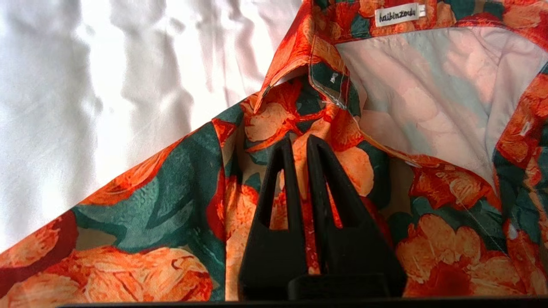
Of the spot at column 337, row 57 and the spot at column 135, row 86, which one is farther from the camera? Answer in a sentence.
Comparing the spot at column 337, row 57 and the spot at column 135, row 86, the more distant object is the spot at column 135, row 86.
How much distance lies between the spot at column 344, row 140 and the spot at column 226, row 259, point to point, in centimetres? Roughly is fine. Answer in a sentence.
The actual distance between the spot at column 344, row 140 and the spot at column 226, row 259 is close to 12 cm.
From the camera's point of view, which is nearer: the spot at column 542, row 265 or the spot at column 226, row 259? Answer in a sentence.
Of the spot at column 542, row 265 and the spot at column 226, row 259, the shallower in depth is the spot at column 226, row 259.
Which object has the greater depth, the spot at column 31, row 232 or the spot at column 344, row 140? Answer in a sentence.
As for the spot at column 31, row 232 and the spot at column 344, row 140, the farther away is the spot at column 344, row 140.
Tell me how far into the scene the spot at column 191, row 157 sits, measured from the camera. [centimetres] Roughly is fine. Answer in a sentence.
The estimated depth of the spot at column 191, row 157 from the camera is 17 cm.
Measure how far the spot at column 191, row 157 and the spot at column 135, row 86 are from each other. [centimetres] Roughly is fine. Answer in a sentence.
The direct distance between the spot at column 191, row 157 and the spot at column 135, row 86 works out to 8 cm.
